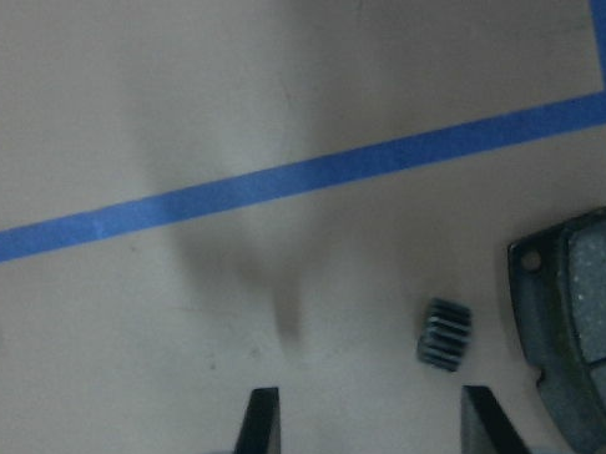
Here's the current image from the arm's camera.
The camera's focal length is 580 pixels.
The range from the camera to point (534, 71) is 17 cm.
The range from the camera to point (344, 157) is 18 cm.
The range from the camera to point (223, 127) is 18 cm.
The range from the camera to point (94, 92) is 18 cm.
The range from the camera to point (569, 106) is 17 cm.
The range from the camera to point (100, 82) is 18 cm.
As far as I can tell, point (316, 302) is 19 cm from the camera.
From point (344, 157) to point (534, 71) it is 6 cm.
